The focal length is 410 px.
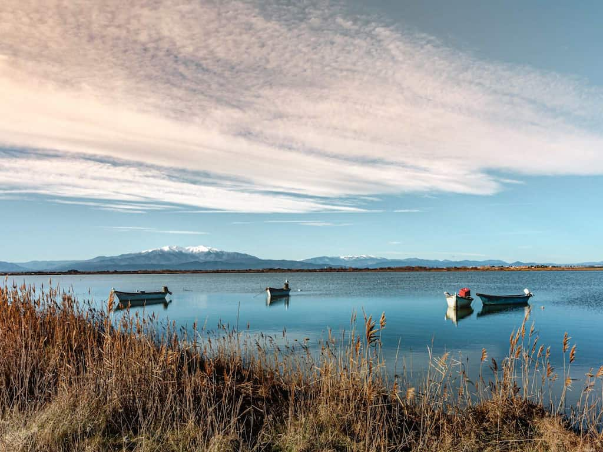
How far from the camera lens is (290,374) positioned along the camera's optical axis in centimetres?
900

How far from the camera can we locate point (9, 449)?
5102 mm

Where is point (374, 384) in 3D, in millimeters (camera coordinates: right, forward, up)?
(1361, 7621, -2946)

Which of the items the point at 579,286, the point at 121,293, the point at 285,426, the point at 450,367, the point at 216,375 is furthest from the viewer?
the point at 579,286

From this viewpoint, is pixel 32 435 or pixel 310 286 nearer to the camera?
pixel 32 435

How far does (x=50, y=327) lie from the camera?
11211 millimetres

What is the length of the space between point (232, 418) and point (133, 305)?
45.9 meters

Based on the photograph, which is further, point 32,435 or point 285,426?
point 285,426

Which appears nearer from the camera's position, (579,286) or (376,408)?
(376,408)

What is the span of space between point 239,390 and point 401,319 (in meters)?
22.9

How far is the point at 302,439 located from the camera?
6.23 metres

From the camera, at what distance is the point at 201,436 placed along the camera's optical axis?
19.2ft

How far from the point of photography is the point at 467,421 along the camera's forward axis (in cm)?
736

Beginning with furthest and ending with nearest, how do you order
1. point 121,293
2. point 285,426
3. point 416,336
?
point 121,293 > point 416,336 > point 285,426

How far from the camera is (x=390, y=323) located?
2692 cm

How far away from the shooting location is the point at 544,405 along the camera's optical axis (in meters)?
9.74

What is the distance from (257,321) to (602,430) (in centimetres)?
2444

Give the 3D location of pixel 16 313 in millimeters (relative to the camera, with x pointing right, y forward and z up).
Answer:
(-6959, 10016, -2147)

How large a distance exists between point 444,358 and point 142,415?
16.6ft

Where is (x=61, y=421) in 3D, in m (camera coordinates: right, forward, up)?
(-3.53, 6.05, -2.88)

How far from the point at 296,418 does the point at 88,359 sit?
4.50 m

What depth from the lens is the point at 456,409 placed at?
24.4ft

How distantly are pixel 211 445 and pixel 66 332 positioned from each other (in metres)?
5.86
